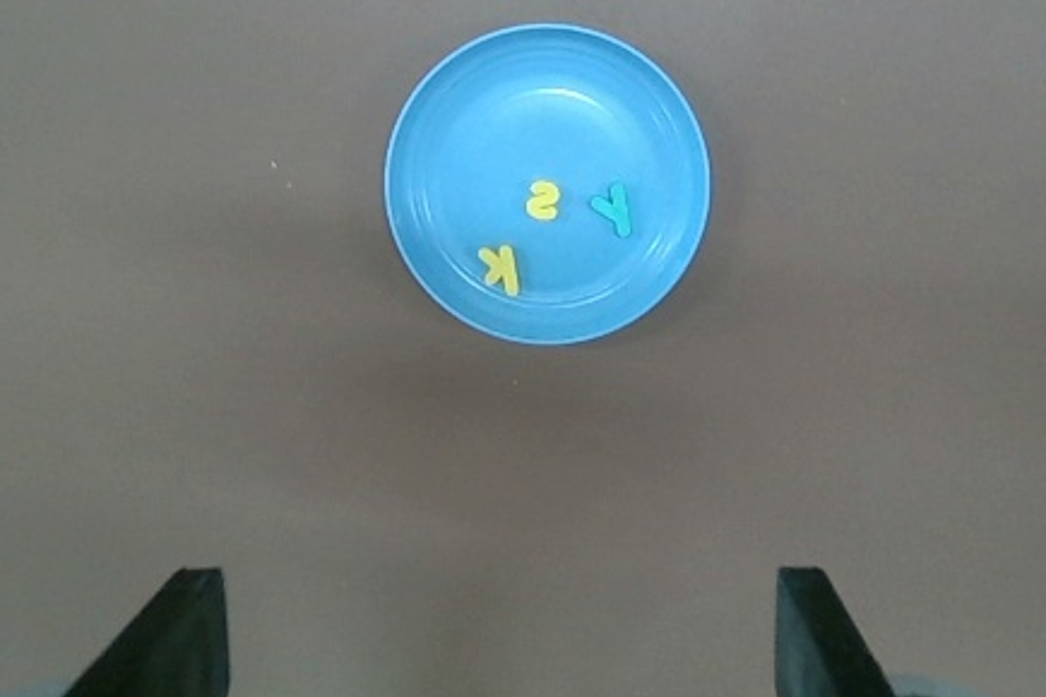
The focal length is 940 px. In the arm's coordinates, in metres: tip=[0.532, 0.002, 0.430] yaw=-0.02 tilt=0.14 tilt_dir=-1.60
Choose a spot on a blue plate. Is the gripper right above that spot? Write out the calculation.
Blue plate: at (547, 164)
Going straight down, the gripper lands at: (547, 176)
Error right in the picture ≈ 0.000 m
Error up in the picture ≈ 0.008 m
Picture right, in the arm's axes = (cos(yaw), sin(yaw)) = (cos(-0.02), sin(-0.02)) = (1.000, -0.020)
Picture up, in the arm's axes = (-sin(yaw), cos(yaw)) = (0.020, 1.000)
Move = error right × picture right + error up × picture up = 0.000 × (1.000, -0.020) + 0.008 × (0.020, 1.000) = (0.000, 0.008) m
Goal = tip + move = (0.532, 0.002) + (0.000, 0.008) = (0.532, 0.010) m
Distance to move = √(0.000² + 0.008²) = 0.008 m
Lined up (within 0.02 m)? 0.008 < 0.02, so yes
